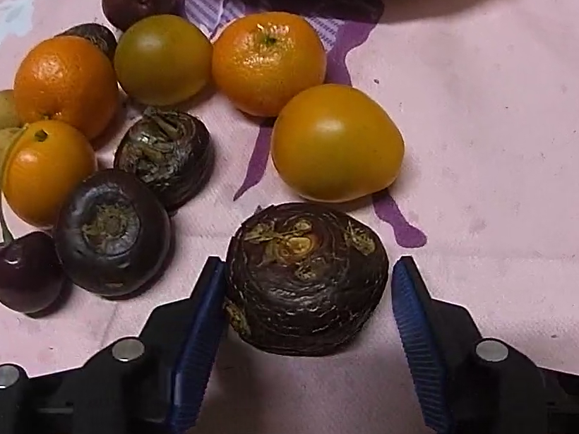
To grasp the dark wrinkled fruit at (307, 271), what opening width is needed in cm? Just the number.
4.2
What is the distance between the camera and the dark wrinkled fruit at (307, 271) in cm? Just the number.
10.6
